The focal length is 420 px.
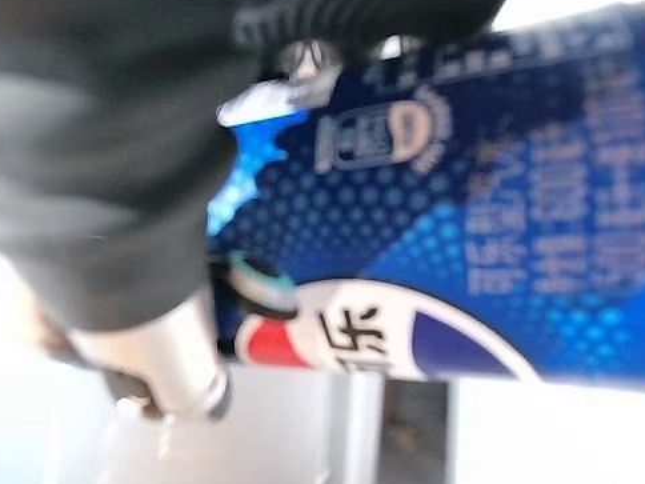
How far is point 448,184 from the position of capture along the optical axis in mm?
82

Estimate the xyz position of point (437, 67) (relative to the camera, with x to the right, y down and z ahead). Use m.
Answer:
(0.021, -0.032, 0.083)

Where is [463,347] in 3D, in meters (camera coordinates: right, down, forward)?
(0.023, 0.018, 0.072)

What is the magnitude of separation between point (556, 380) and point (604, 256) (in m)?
0.028

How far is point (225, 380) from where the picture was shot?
89 millimetres

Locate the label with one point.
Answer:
(499,244)

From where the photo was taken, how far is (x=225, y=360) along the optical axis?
8.9cm

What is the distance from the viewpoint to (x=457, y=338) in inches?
2.81

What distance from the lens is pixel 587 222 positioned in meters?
0.074

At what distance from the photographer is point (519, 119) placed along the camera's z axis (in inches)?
3.16

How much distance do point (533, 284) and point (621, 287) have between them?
1.2 cm

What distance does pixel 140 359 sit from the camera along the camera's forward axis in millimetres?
72

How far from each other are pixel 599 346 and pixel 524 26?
0.181 feet

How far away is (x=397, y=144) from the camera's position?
3.22 inches

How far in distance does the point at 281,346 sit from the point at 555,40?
0.073 meters
